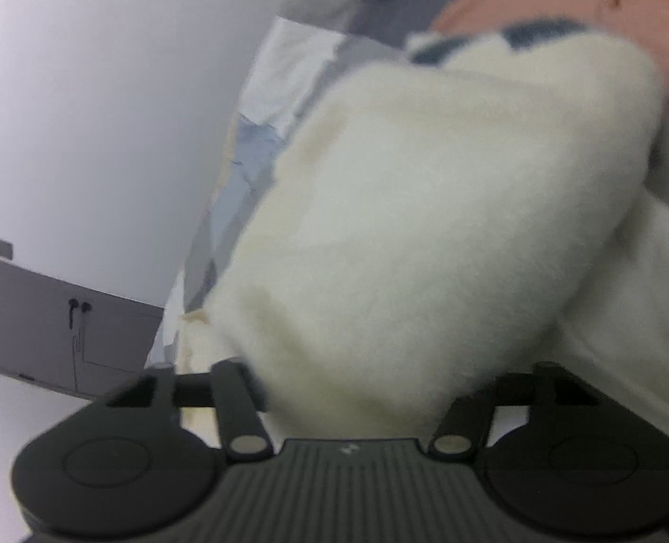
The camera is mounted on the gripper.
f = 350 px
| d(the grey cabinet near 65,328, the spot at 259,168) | 155.7 cm. |
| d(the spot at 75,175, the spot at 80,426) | 134.5 cm. |
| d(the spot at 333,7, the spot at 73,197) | 118.3 cm. |
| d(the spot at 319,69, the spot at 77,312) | 158.7 cm. |
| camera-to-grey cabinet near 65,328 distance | 135.2 cm. |
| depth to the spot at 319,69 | 41.6 cm. |
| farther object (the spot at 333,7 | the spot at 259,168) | The spot at 259,168. |
